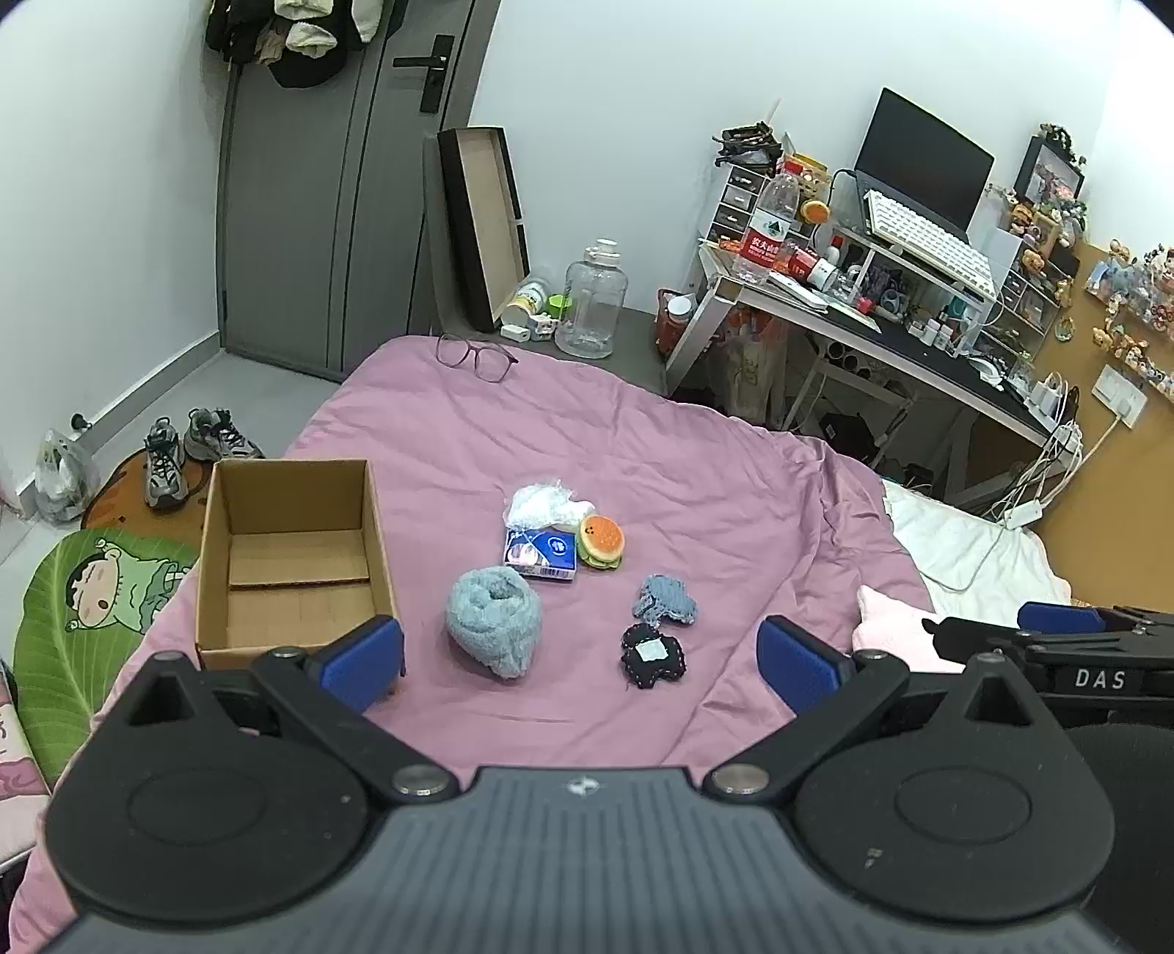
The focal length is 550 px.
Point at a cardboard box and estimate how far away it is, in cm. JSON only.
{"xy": [291, 558], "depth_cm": 48.2}
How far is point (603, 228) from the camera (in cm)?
123.8
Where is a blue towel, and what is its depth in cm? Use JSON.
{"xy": [495, 610], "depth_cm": 44.8}
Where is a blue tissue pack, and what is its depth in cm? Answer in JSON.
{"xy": [544, 555], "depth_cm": 55.6}
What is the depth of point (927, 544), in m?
0.810
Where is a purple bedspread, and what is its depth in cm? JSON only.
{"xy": [764, 521], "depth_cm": 71.6}
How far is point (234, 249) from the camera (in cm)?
134.5
